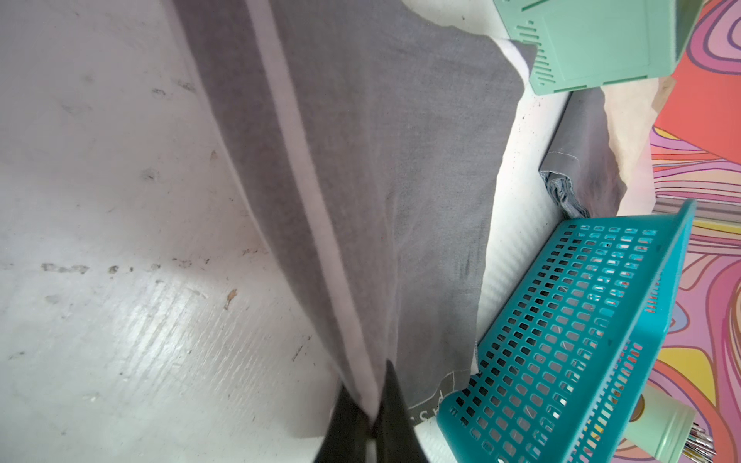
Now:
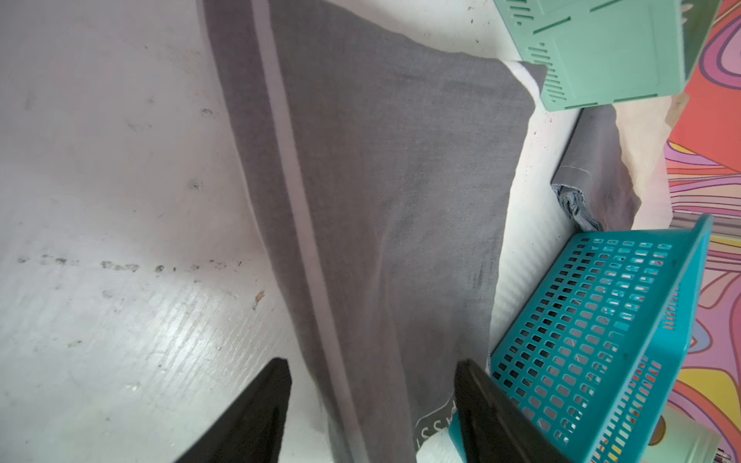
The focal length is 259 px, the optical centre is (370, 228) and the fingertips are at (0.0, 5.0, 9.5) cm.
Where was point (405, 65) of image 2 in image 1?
[399, 36]
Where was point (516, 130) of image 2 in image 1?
[505, 114]
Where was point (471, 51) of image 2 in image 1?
[461, 26]
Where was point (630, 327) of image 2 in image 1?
[615, 313]
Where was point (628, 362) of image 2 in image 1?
[613, 348]
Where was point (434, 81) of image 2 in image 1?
[424, 58]
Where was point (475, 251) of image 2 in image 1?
[462, 241]
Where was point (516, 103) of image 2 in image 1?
[505, 85]
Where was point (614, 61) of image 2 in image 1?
[604, 40]
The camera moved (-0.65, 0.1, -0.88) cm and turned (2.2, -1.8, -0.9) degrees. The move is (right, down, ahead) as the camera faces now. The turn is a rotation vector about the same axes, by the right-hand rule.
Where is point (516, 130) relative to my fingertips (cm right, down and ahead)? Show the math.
Match in image 1: (505, 114)
Lens distortion: small
With the camera's turn undone = (505, 114) rotated by (-2.2, 1.8, 0.9) degrees = (515, 126)
Disparity in y = 126 − 130 = -4 px, too small to triangulate
Depth ≈ 20.1 cm
Right of the camera ≈ 11.3 cm
Down from the camera ≈ -7.1 cm
Offset = (right, down, depth) − fingertips = (11.3, -7.1, 20.1) − (0.0, 5.0, 9.5) = (11.3, -12.1, 10.6) cm
Between the fingers? no
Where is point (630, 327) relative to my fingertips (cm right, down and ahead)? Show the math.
Match in image 1: (615, 313)
Lens distortion: small
With the camera's turn undone = (615, 313) rotated by (-2.2, 1.8, 0.9) degrees = (633, 331)
Disparity in y = 331 − 327 = 4 px, too small to triangulate
Depth ≈ 22.0 cm
Right of the camera ≈ 22.1 cm
Down from the camera ≈ 7.9 cm
Offset = (right, down, depth) − fingertips = (22.1, 7.9, 22.0) − (0.0, 5.0, 9.5) = (22.1, 2.9, 12.5) cm
Between the fingers? no
